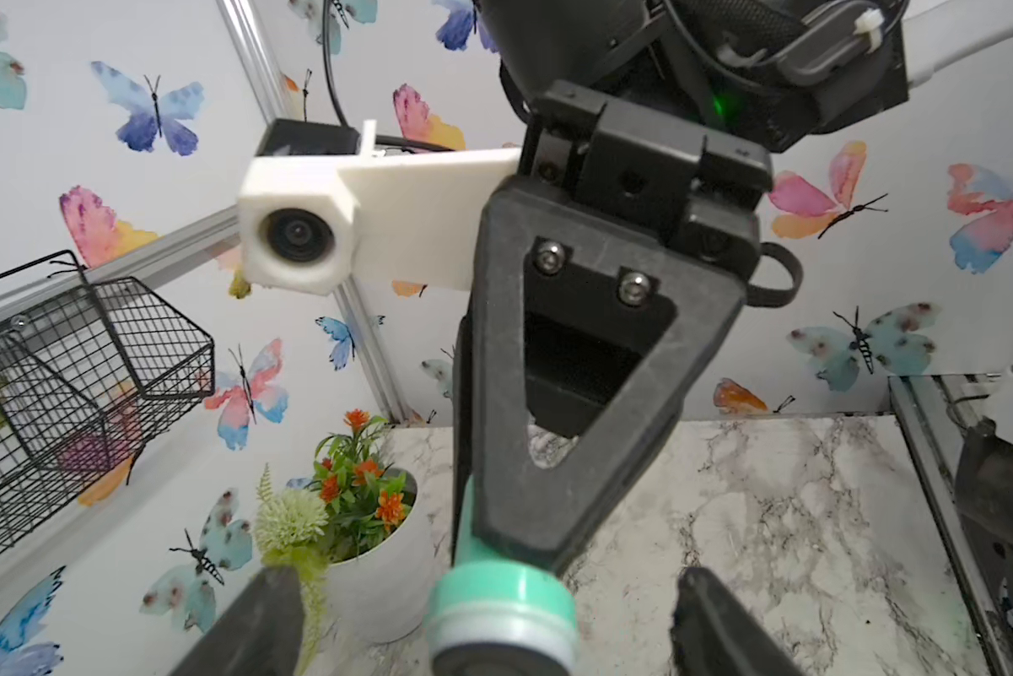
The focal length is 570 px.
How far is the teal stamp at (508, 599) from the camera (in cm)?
8.1
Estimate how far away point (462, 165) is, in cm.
14.3
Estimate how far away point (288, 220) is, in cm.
14.8
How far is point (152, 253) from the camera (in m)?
0.64
